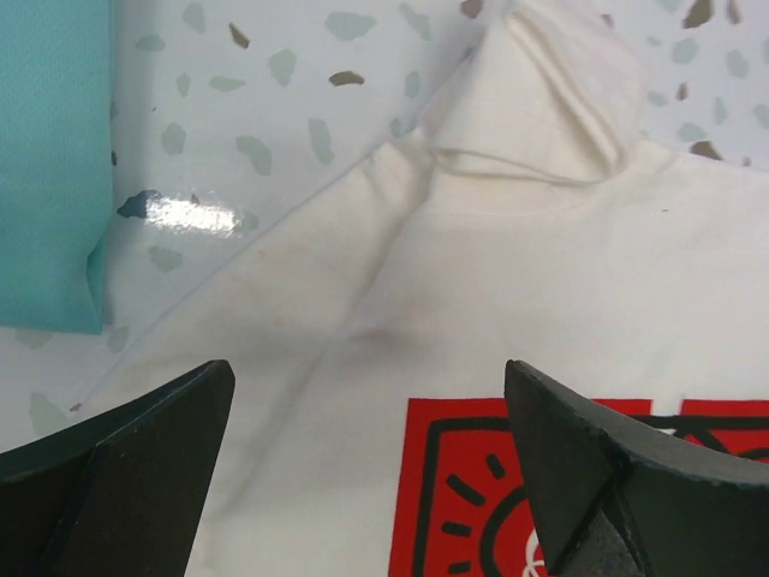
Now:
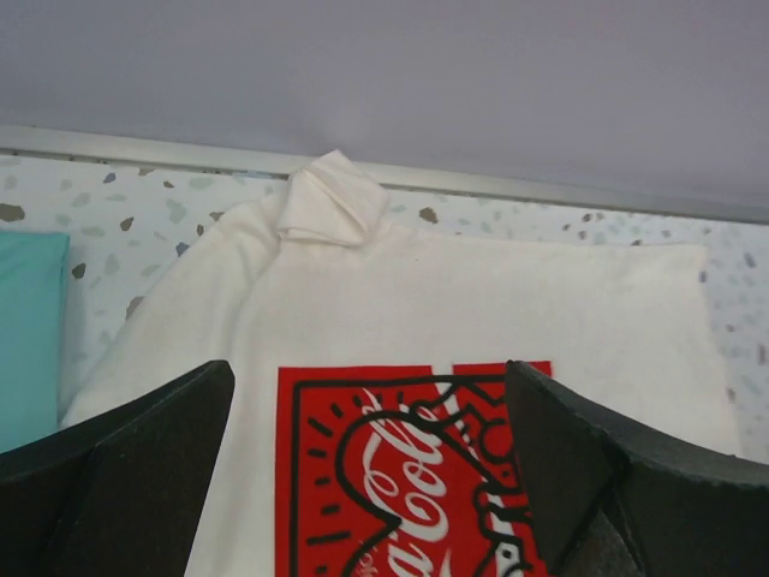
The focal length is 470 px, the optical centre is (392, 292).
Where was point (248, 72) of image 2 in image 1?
out of view
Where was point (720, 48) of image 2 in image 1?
out of view
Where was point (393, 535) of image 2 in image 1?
hidden
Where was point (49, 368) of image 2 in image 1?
[94, 35]
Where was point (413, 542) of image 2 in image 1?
hidden
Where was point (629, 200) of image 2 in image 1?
out of view
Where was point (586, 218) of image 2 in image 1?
out of view
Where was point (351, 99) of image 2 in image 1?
out of view
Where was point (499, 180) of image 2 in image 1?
out of view
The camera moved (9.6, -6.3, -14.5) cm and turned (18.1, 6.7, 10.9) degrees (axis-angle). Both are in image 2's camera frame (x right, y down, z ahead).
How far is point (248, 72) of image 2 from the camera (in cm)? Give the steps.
Match in image 1: out of view, so can't triangulate
Depth by eye: about 31.9 cm
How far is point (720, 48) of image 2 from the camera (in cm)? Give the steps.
Match in image 1: out of view, so can't triangulate
Depth by eye: about 32.3 cm
